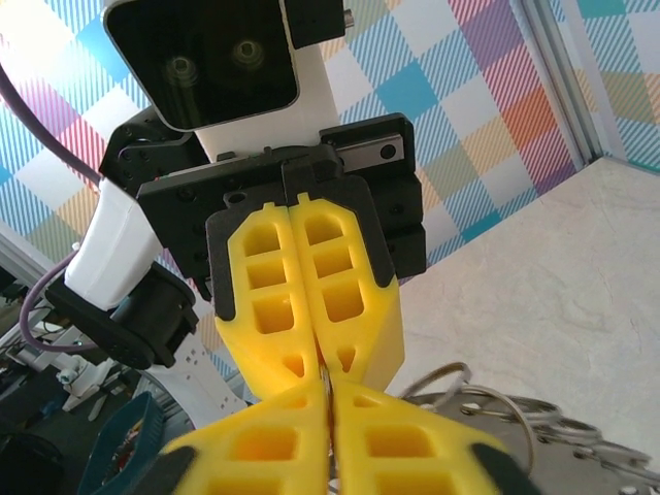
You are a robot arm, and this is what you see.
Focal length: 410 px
the spot at pixel (326, 421) camera depth (centimeters): 7.3
the spot at pixel (231, 369) distance from viewpoint (centimeters): 95.4
camera range to the spot at pixel (440, 329) (centimeters): 67.0
farther one between the spot at pixel (578, 260) and the spot at pixel (227, 303): spot at pixel (578, 260)
d(the spot at pixel (326, 421), the spot at pixel (231, 369)) (centimeters): 94.3
farther from lens, the spot at pixel (428, 356) or the spot at pixel (114, 236): spot at pixel (428, 356)
